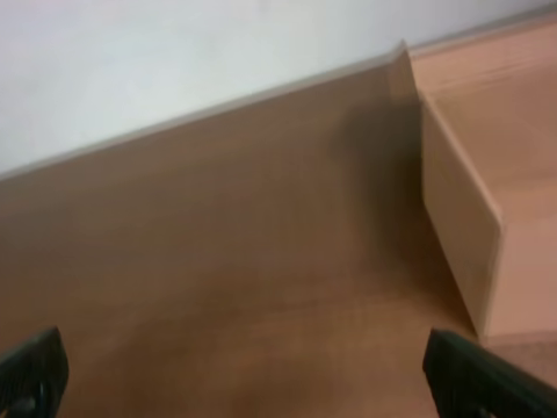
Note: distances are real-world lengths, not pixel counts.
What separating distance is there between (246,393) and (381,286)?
12.0 centimetres

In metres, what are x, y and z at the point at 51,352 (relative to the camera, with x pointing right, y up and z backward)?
(-0.053, -0.034, -0.084)

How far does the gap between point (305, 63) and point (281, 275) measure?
15.11 inches

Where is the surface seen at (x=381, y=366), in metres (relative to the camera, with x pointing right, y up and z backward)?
(0.063, -0.097, -0.238)

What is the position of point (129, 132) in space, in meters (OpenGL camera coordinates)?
(-0.255, 0.130, -0.623)

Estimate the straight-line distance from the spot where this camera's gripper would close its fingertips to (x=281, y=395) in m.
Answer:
0.17

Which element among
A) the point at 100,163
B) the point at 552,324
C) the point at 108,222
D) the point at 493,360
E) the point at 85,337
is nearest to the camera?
the point at 493,360

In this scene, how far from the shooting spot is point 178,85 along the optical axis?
1.910 feet

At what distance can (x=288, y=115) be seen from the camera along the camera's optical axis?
1.681 ft

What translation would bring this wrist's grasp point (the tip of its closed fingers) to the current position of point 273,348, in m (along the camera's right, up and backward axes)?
(0.004, -0.064, -0.171)

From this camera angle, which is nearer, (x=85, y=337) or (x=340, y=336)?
(x=340, y=336)

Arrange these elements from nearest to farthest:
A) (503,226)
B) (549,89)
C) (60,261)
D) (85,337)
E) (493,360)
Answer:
(493,360) → (503,226) → (549,89) → (85,337) → (60,261)

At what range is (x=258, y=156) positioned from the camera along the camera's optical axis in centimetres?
45.7

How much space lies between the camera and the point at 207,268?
0.34 metres

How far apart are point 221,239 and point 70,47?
0.41m

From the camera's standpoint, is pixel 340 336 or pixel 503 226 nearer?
pixel 503 226

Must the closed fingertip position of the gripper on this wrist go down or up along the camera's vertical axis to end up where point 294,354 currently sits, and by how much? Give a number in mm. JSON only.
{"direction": "down", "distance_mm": 64}

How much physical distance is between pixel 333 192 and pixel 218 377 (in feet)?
0.65

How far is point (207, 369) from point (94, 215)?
0.29 metres

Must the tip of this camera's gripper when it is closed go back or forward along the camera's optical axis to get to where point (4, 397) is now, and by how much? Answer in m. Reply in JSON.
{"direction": "back", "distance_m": 0.027}

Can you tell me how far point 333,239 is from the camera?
0.33m

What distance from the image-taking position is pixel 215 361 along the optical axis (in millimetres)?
268

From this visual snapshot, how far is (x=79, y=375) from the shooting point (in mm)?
287

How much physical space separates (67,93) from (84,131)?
69 mm

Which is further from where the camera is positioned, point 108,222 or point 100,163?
point 100,163

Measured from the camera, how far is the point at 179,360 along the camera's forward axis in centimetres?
27.6

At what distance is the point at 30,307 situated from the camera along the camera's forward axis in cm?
36.2
